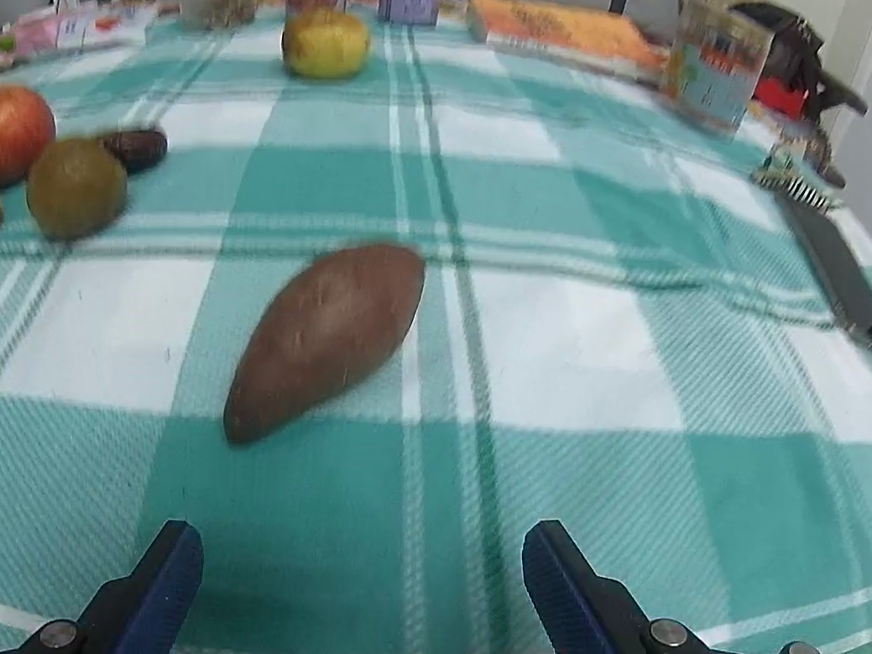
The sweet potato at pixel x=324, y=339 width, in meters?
0.036
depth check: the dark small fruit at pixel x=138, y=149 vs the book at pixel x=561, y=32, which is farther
book
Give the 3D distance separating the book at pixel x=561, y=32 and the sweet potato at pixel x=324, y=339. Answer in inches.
19.9
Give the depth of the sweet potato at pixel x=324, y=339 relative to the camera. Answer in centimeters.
14.0
